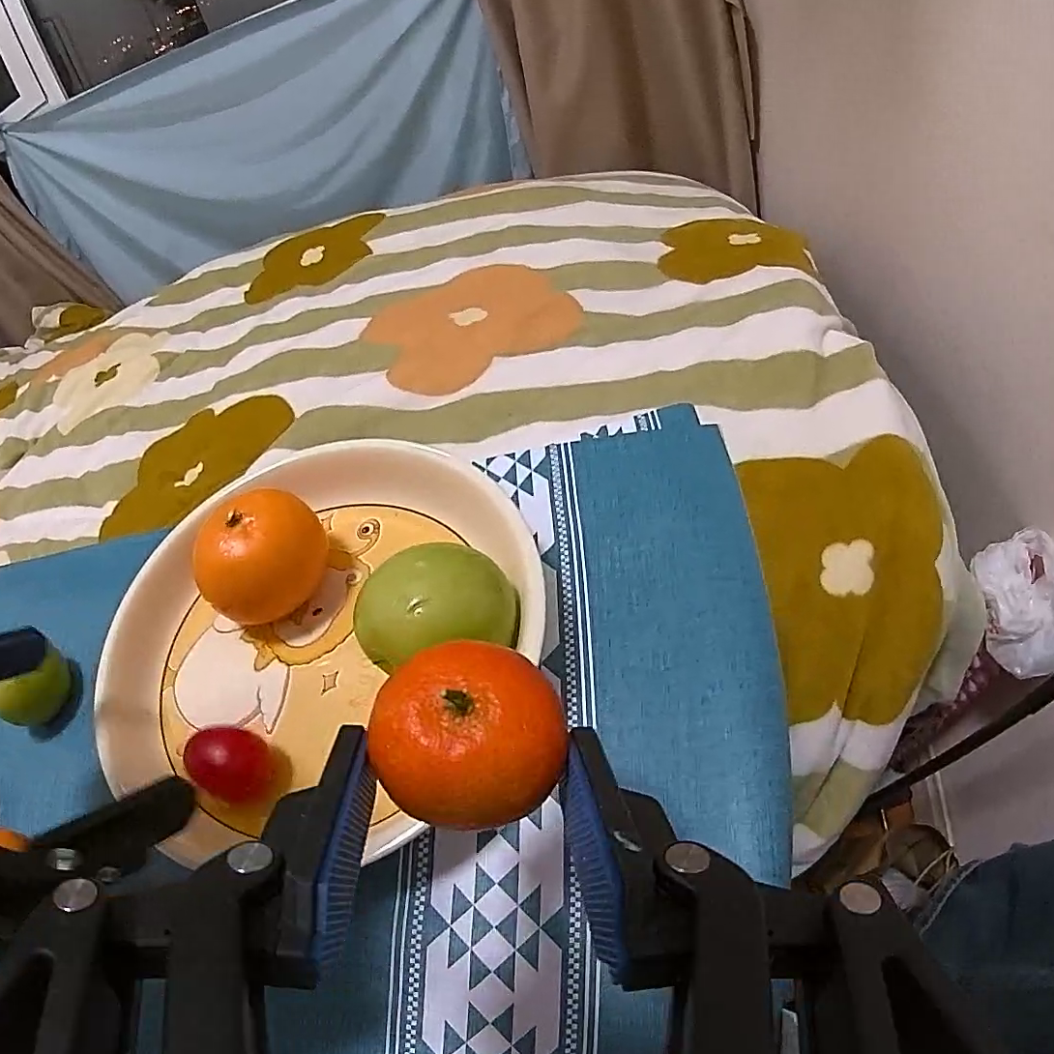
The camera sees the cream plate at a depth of twenty-six centimetres.
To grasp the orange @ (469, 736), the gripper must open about four centimetres.
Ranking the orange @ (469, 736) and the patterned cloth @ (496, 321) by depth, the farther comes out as the patterned cloth.
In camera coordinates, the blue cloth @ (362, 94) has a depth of ninety-nine centimetres.
